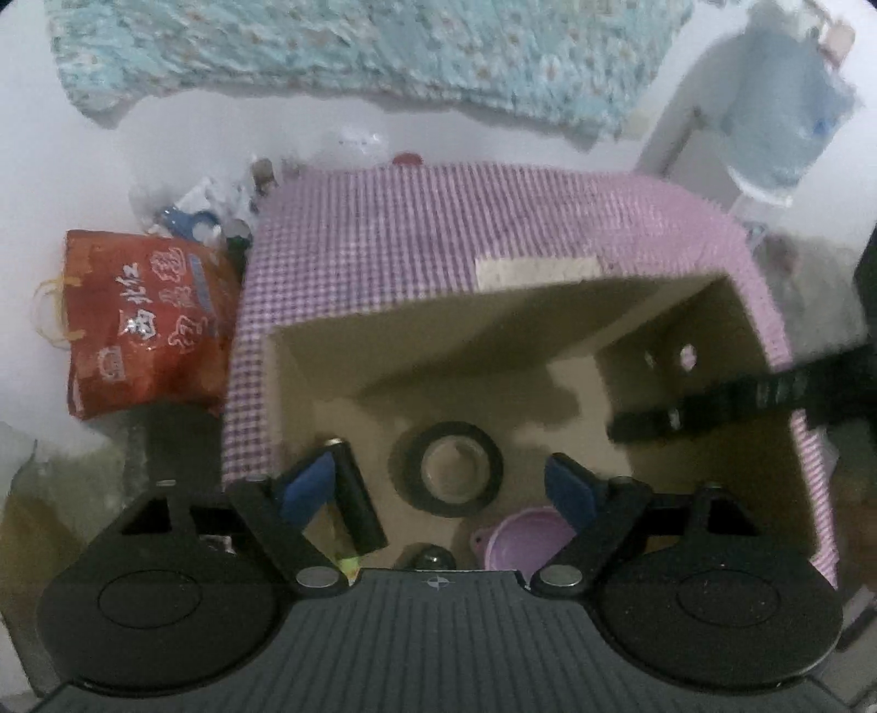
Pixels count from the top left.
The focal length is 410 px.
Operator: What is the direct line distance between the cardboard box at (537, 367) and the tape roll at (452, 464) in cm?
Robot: 10.5
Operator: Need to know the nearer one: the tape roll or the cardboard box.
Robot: tape roll
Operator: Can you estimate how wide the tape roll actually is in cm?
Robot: 6.6
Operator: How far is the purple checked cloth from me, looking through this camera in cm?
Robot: 35.7
